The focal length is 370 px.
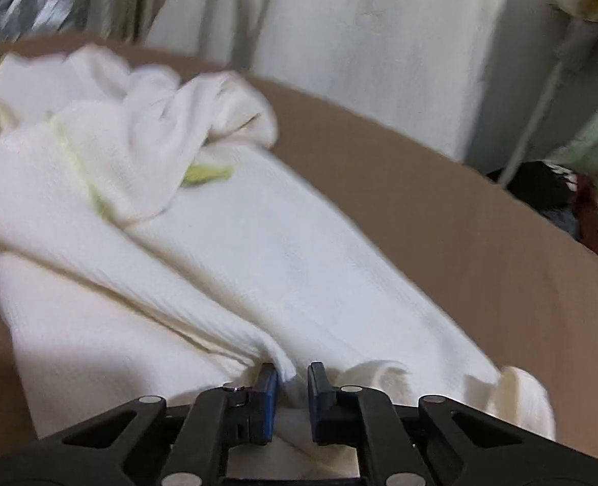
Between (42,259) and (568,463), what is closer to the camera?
(568,463)

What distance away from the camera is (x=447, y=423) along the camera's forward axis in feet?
0.239

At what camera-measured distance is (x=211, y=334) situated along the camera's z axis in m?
0.137

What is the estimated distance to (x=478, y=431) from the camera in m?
0.073

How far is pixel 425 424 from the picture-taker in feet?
0.258

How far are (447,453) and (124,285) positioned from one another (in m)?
0.126

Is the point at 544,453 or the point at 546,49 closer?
the point at 544,453

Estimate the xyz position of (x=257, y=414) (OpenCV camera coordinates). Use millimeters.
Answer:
(-11, 47, 97)

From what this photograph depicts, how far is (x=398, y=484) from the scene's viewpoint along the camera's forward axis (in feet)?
0.170

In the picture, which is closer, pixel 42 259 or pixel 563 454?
pixel 563 454

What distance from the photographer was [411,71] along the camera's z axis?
2.127ft

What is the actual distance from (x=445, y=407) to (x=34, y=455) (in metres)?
0.091

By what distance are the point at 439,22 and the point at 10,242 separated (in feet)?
2.489

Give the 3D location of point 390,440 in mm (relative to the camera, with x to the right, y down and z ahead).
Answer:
(19, 39, 68)

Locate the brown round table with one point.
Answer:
(527, 291)

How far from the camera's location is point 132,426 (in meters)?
0.071

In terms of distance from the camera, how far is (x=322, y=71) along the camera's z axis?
0.688 meters

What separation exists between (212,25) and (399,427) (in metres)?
0.905
